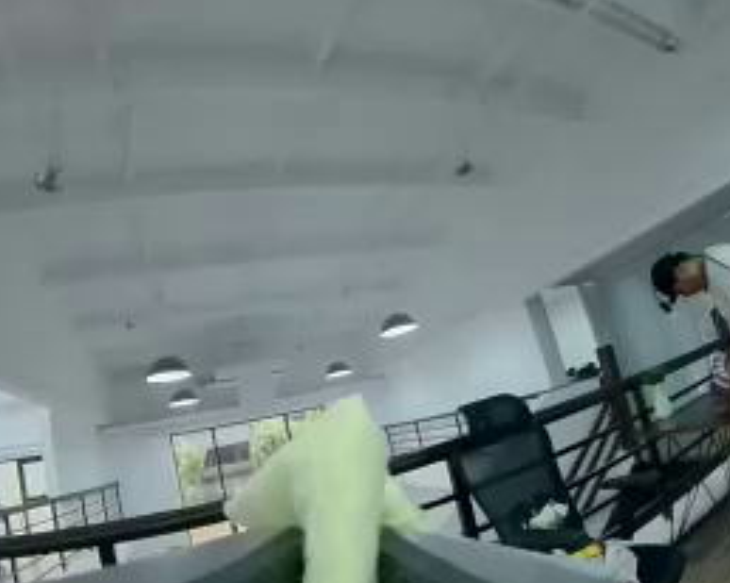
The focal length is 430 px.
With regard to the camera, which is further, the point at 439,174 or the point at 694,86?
the point at 439,174

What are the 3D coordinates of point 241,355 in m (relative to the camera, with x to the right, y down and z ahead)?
(-2.127, 1.098, 7.020)

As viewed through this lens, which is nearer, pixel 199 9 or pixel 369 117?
pixel 199 9

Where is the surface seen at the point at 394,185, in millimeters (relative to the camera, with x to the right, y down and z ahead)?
(336, -1184, 4631)

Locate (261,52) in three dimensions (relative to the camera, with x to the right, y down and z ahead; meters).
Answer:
(-0.705, -1.690, 2.697)

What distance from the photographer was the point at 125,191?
342.4 cm

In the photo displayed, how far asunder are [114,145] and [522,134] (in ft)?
13.47

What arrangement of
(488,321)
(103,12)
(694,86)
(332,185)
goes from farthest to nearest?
1. (488,321)
2. (332,185)
3. (694,86)
4. (103,12)

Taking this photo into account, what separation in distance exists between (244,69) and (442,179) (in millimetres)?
2798

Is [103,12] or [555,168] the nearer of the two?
[103,12]

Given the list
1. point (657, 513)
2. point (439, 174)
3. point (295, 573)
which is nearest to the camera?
point (295, 573)

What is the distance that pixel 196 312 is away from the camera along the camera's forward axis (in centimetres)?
561.8

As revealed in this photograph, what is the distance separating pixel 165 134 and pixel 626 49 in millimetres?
4132

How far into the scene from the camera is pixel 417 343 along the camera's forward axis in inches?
280.26

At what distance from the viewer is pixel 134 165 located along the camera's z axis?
3.33m

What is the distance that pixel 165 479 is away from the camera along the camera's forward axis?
19.590 ft

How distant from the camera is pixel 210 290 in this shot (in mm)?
5553

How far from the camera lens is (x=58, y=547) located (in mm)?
1042

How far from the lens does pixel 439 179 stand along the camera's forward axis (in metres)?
4.85

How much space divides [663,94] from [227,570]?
15.018ft

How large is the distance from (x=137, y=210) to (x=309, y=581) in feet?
14.68

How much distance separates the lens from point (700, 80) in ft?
9.52

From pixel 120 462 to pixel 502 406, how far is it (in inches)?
255.11
